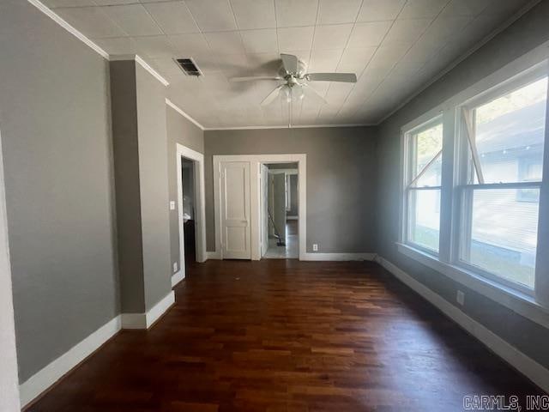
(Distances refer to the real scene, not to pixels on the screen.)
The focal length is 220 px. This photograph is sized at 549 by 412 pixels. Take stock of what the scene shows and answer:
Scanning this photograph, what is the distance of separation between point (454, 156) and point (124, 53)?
131 inches

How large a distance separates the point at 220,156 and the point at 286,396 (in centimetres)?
379

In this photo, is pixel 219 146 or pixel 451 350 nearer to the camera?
pixel 451 350

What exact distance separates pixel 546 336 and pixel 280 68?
2935mm

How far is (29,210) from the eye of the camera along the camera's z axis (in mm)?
1430

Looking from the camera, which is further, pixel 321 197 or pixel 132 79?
pixel 321 197

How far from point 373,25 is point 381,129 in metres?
2.54

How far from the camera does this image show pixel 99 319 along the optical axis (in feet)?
6.40

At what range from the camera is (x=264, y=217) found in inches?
192

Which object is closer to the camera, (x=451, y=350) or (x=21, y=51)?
(x=21, y=51)

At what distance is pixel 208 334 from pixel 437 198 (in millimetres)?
2924

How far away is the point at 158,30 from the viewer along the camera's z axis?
176 centimetres

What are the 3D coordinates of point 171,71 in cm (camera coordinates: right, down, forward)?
(-107, -140, 234)

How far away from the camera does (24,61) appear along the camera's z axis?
1.41 metres

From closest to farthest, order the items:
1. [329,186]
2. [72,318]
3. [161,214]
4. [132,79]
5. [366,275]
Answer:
[72,318]
[132,79]
[161,214]
[366,275]
[329,186]

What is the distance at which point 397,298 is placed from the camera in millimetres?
2750

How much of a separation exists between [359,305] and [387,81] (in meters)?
2.62

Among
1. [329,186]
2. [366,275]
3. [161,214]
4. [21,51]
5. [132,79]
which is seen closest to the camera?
[21,51]

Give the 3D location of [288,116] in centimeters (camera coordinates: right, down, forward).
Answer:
(23, -148, 372)

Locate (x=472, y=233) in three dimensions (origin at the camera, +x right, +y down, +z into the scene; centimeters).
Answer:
(194, 27, 220)

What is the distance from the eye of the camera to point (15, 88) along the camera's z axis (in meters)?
1.37

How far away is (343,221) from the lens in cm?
432

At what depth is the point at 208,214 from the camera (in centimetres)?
443
